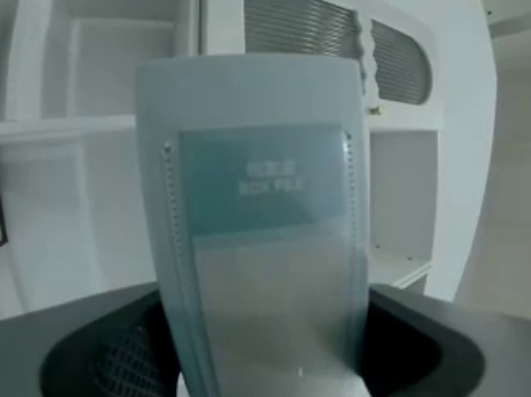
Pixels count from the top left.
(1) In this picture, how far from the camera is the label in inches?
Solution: 3.1 in.
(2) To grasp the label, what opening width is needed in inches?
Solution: Looks like 1.3 in.
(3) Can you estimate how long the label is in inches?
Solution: I make the label about 2.1 in.
